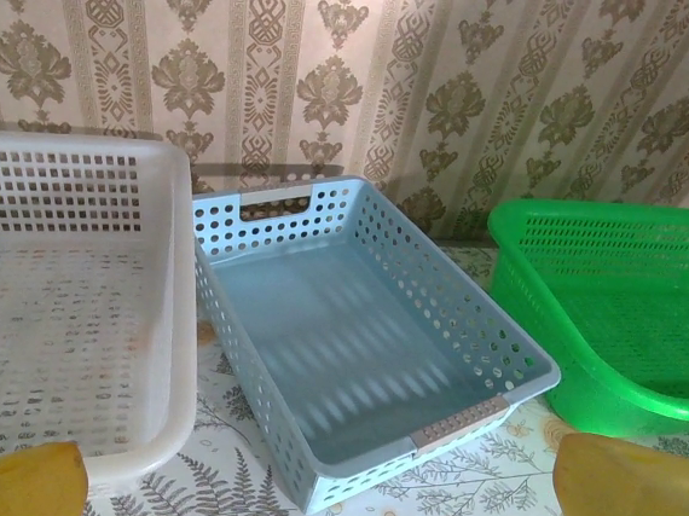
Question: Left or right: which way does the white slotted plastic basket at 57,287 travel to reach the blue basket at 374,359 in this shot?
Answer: right

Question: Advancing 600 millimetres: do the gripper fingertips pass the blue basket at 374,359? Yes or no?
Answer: Yes

